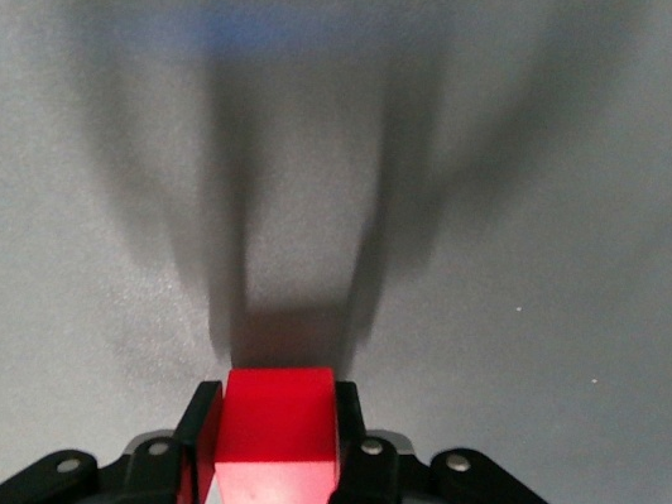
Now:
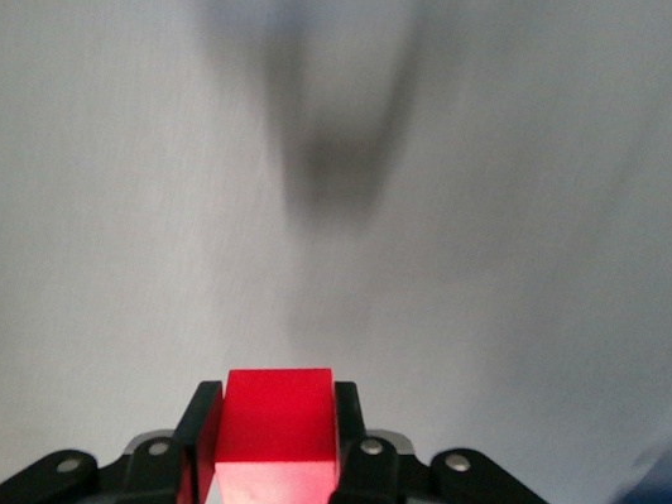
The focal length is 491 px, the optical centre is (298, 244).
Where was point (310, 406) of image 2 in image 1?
moved
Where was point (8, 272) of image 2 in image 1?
out of view
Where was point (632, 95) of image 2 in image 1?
[510, 433]
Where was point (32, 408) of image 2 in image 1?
out of view
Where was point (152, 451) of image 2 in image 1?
on the gripper
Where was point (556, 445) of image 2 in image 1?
out of view
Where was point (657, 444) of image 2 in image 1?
out of view
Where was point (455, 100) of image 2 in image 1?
hidden
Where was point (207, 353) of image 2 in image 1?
out of view
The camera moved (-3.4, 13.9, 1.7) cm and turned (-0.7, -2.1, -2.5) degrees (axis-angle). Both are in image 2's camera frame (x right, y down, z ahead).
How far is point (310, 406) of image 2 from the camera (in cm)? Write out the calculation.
Same point in image 1: it moved, so can't triangulate
Depth by eye ≈ 15.4 cm
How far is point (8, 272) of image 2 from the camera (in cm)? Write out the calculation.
Same point in image 1: out of view, so can't triangulate
Depth by eye ≈ 23.3 cm
